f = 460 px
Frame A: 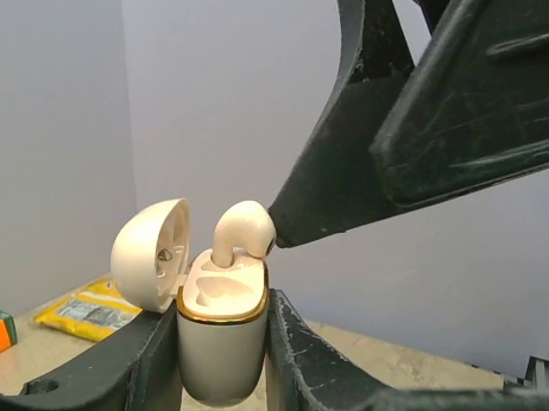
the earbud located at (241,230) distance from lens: 0.134 m
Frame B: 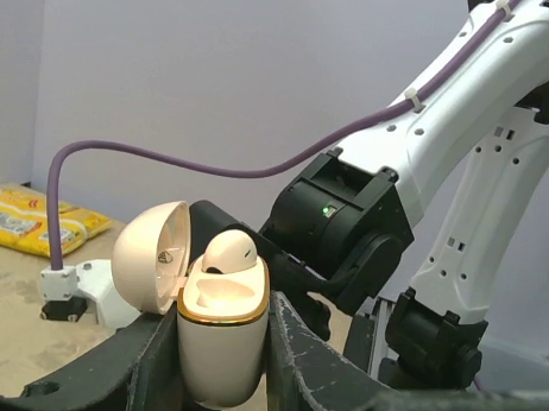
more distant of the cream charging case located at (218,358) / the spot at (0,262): the spot at (0,262)
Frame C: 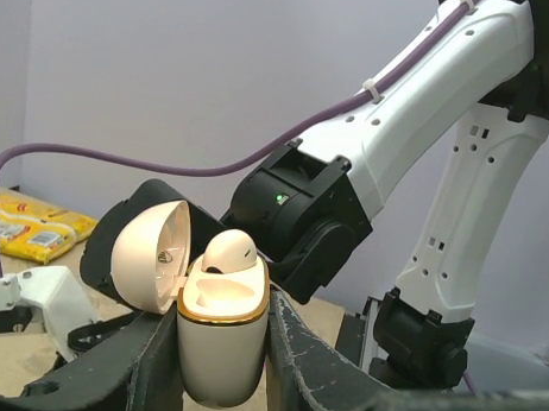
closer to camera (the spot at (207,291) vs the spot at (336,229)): the spot at (207,291)
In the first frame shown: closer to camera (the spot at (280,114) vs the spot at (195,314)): the spot at (195,314)
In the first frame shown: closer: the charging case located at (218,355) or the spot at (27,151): the charging case located at (218,355)
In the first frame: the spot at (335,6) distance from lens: 0.676 m
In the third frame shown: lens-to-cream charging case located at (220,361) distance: 0.105 m
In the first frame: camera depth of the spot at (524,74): 0.096 m
